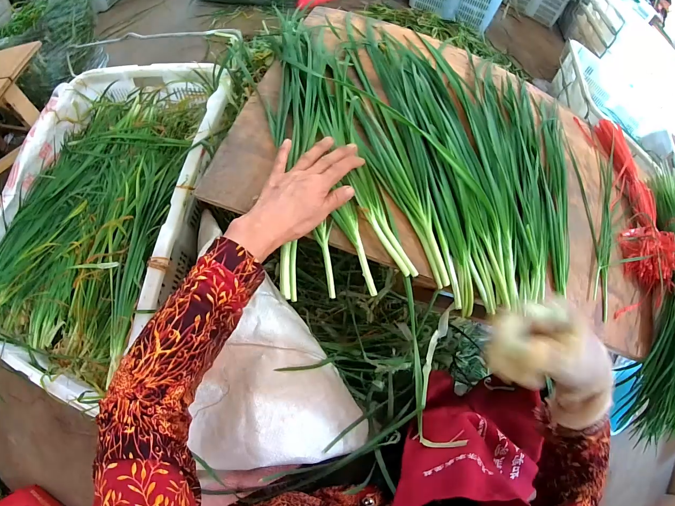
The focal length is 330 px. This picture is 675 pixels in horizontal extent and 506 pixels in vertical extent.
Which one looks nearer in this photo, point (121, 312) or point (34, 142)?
point (121, 312)

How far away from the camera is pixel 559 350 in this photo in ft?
0.514

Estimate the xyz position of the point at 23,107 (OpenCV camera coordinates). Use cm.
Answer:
(-86.8, -41.2, 52.6)

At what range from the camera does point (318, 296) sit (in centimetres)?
56.4

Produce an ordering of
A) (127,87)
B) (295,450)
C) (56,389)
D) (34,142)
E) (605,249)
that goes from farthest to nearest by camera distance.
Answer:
(127,87) → (34,142) → (605,249) → (56,389) → (295,450)

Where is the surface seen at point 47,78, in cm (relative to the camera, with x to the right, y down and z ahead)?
(-107.5, -66.7, 73.1)

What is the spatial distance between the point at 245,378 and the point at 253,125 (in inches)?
12.44

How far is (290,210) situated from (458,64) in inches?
16.95

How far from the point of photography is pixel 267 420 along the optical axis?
31.1cm

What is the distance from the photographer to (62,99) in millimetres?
502

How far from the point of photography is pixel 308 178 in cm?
33.9

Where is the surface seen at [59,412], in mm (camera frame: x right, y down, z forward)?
(-795, 489, 614)

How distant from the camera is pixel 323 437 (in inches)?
12.64

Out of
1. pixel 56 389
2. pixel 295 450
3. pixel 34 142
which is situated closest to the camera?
pixel 295 450

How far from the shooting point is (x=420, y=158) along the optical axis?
38.9 centimetres

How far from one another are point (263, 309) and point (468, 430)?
263 mm

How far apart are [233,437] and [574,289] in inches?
18.82

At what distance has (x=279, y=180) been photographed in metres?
0.340

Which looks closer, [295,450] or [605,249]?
[295,450]

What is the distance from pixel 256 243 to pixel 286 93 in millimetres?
237

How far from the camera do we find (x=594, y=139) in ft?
1.633

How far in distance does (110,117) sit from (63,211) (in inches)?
10.79

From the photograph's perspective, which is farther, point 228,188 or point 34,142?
point 34,142
